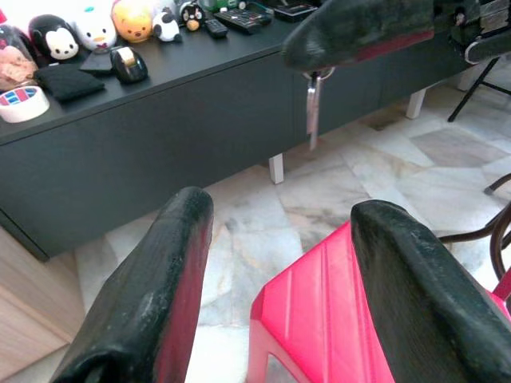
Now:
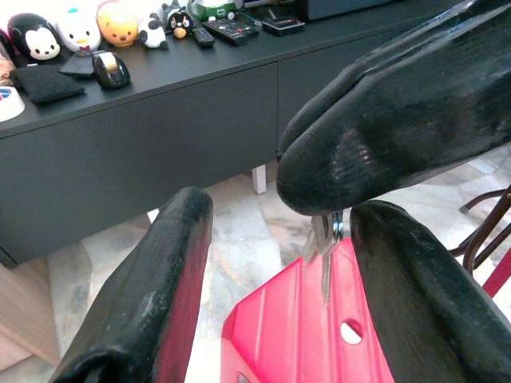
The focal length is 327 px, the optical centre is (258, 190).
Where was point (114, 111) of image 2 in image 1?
[134, 104]
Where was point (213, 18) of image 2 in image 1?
[225, 9]
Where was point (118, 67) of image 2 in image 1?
[136, 61]
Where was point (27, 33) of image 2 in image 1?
[47, 33]
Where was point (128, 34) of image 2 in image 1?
[142, 30]
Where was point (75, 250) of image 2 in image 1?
[100, 244]
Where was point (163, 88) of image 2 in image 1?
[180, 79]
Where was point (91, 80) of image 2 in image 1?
[110, 76]
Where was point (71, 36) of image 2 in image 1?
[88, 34]
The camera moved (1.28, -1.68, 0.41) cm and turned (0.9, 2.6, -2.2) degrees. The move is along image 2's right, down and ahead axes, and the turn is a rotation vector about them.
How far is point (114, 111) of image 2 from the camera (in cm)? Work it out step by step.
Same point in image 1: (134, 104)
Lens distortion: small
Corrected for the turn = (134, 104) rotated by (-0.9, -2.6, 2.2) degrees = (121, 103)
Disparity in y = 103 − 111 = -8 px, too small to triangulate
Estimated depth ≈ 69.6 cm
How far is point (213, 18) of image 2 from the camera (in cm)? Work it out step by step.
Same point in image 1: (225, 9)
Lens distortion: small
Corrected for the turn = (225, 9) rotated by (-0.9, -2.6, 2.2) degrees = (217, 13)
Disparity in y = 13 − 18 = -5 px, too small to triangulate
Estimated depth ≈ 102.2 cm
